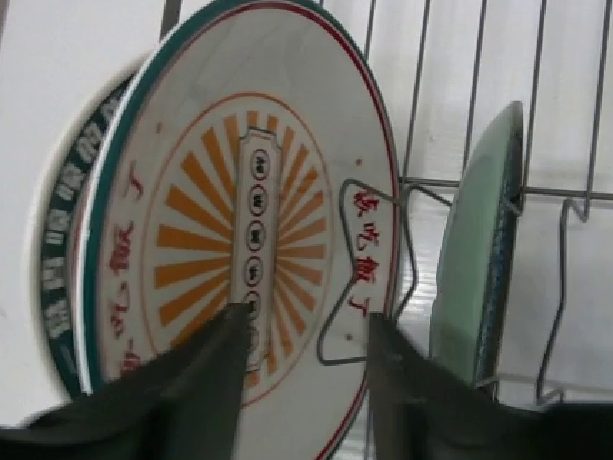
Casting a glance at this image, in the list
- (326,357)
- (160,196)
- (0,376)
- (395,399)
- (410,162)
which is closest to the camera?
(395,399)

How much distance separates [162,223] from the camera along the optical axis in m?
0.18

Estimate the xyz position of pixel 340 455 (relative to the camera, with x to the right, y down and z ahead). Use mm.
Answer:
(19, 127, 309)

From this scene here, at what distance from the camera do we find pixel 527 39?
1.015ft

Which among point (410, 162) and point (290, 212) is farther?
point (410, 162)

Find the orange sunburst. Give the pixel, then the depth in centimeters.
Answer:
(229, 215), 20.8 centimeters

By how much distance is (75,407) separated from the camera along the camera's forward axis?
0.08m

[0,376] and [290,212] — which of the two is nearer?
[290,212]

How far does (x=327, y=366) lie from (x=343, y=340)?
0.02 meters

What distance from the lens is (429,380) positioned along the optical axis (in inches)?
3.63

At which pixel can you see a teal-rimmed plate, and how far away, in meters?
(60, 267), 0.186 meters

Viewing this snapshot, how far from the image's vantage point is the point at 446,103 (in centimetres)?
31.8

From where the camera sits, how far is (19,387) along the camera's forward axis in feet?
1.25

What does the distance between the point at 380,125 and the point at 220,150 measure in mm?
104

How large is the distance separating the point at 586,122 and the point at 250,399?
224mm

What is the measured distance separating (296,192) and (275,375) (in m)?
0.08

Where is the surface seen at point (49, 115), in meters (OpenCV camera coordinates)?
(-0.180, -0.080, 0.402)

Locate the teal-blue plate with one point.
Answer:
(477, 245)

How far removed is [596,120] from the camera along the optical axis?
293mm

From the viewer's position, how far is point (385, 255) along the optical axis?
0.980 feet
